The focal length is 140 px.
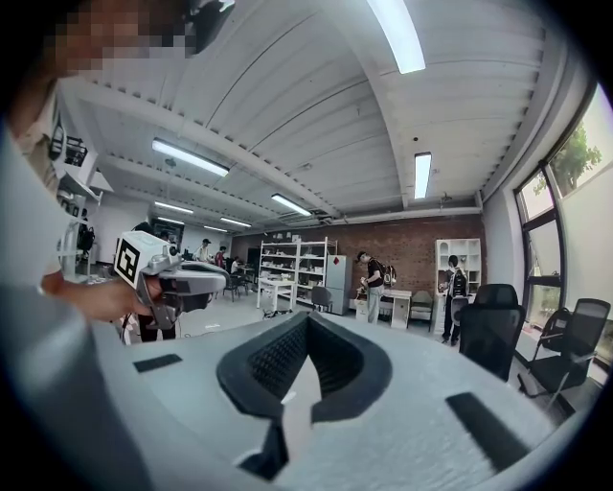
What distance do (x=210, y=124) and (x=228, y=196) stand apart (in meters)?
2.477

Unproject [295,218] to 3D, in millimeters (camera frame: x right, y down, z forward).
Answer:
(-437, -734, 4662)

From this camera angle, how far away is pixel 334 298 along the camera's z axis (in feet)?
11.646

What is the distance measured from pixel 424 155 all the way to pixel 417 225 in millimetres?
2385

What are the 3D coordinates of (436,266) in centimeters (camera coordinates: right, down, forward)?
(285.7, 57.4, 258.9)

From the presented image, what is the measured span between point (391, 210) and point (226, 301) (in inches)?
209.18

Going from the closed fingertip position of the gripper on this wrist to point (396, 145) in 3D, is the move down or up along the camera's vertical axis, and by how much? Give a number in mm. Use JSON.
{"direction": "up", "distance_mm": 1209}

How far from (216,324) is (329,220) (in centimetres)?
380.0

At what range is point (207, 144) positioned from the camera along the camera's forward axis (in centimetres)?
150.3

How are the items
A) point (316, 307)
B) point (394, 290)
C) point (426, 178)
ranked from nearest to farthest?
point (426, 178) < point (394, 290) < point (316, 307)

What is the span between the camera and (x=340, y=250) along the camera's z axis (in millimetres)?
4333

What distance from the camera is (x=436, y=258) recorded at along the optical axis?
2.613 metres

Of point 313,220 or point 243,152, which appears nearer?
point 243,152

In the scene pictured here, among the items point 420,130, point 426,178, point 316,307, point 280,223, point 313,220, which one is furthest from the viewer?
point 280,223

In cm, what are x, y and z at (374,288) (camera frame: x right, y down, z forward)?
(119.8, 87.5, 244.9)

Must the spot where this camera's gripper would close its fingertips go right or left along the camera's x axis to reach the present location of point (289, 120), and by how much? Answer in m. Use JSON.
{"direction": "left", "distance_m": 0.221}

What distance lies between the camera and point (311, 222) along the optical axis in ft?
15.381

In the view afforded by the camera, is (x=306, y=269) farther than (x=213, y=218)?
No

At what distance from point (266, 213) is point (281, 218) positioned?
518 millimetres

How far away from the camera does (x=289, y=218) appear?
475.0 centimetres

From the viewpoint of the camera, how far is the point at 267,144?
1.844m

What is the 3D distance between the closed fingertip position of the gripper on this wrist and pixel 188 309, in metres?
0.245

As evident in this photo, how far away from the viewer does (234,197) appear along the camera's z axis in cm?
375.4

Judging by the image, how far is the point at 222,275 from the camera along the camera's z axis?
0.208 meters

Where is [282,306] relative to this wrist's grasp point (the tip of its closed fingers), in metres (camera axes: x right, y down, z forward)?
(-0.746, 1.799, 3.705)

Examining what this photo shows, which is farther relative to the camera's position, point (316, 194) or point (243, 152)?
point (316, 194)

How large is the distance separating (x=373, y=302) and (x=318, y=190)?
8.624 feet
